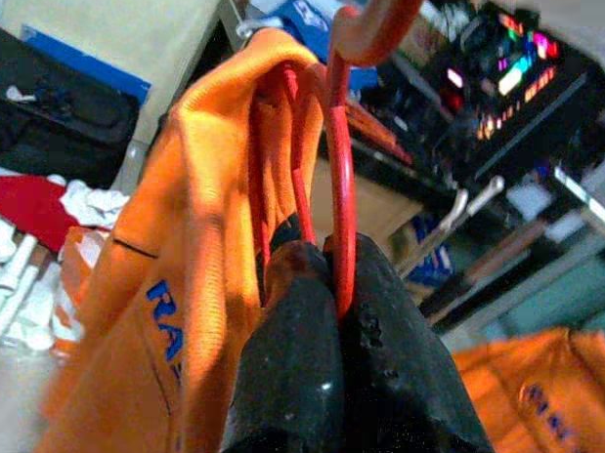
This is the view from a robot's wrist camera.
* **closest to lens, point <573, 413> or point <195, 410>:** point <195, 410>
* **closest to lens, point <2, 346> or point <319, 279>:** point <319, 279>
* **closest to lens, point <398, 320> or point <33, 27>:** point <398, 320>
* **range point <398, 320> to point <195, 410>:** 6.0 centimeters
